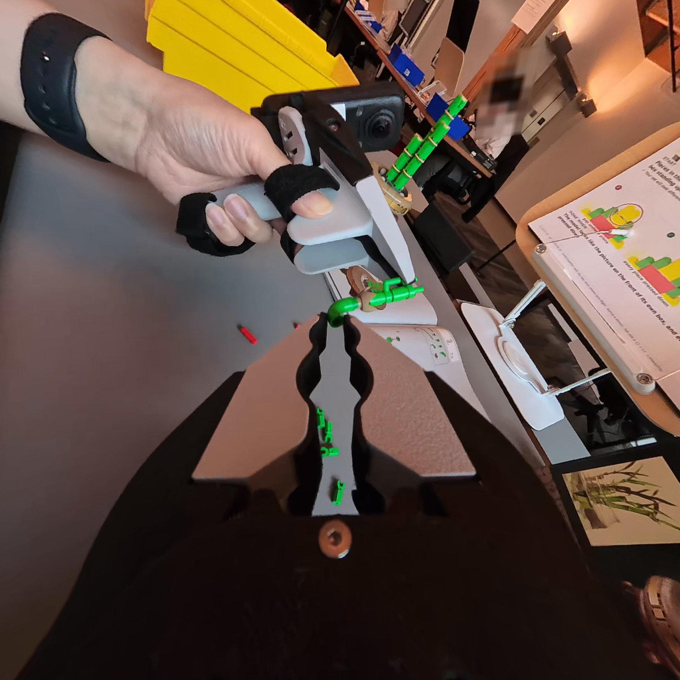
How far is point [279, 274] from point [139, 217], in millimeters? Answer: 117 millimeters.
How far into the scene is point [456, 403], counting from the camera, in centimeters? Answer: 8.3 centimeters.
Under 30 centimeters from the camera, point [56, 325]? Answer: Yes.
